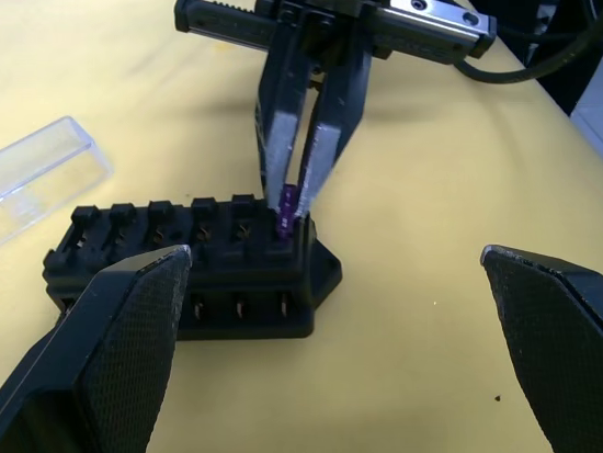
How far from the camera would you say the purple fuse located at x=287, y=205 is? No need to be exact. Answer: 6 in
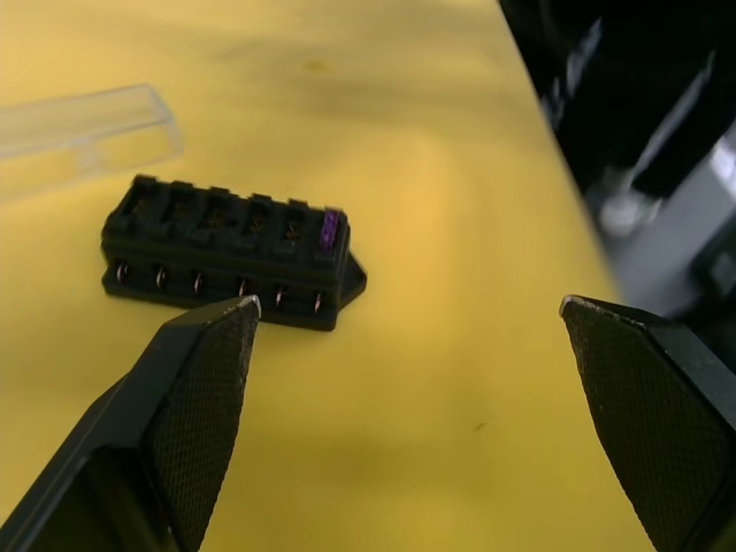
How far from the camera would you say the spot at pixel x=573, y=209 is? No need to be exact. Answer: 10 in
